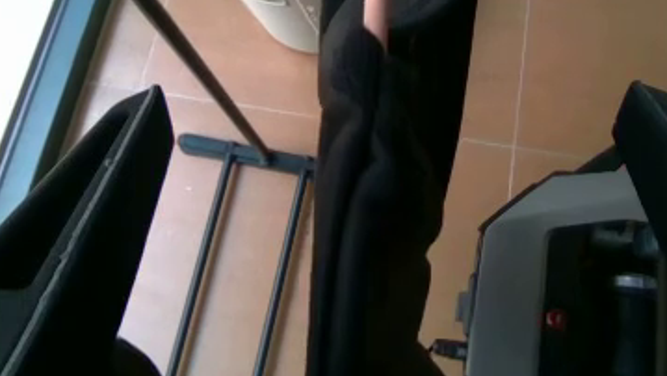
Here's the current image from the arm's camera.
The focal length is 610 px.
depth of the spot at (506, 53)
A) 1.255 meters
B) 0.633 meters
A
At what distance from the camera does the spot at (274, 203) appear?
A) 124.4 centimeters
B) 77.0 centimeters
A
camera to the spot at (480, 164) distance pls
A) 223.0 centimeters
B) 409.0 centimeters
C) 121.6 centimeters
C
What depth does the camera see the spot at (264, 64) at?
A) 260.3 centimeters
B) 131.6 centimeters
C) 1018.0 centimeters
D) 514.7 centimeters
B
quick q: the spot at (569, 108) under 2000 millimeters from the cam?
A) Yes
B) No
A
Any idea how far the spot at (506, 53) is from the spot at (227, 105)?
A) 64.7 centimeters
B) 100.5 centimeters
A
